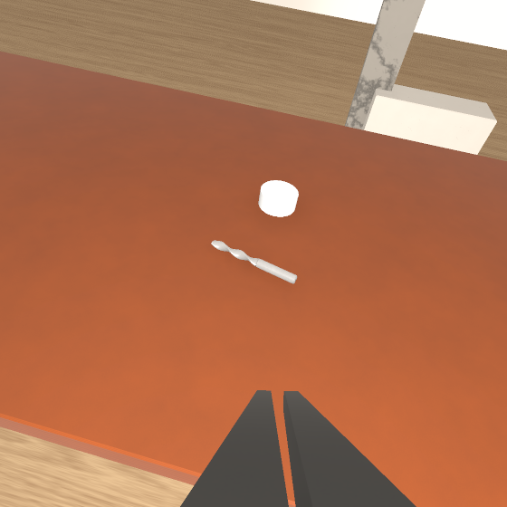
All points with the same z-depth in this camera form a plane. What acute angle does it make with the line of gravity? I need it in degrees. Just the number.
45
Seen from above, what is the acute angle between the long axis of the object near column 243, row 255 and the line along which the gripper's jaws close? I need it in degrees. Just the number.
27
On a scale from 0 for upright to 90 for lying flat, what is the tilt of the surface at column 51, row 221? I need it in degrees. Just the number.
90
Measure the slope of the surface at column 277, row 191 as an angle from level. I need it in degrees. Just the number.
0
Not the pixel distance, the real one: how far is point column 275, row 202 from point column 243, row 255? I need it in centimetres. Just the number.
9
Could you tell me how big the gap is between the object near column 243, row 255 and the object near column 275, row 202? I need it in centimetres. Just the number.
8
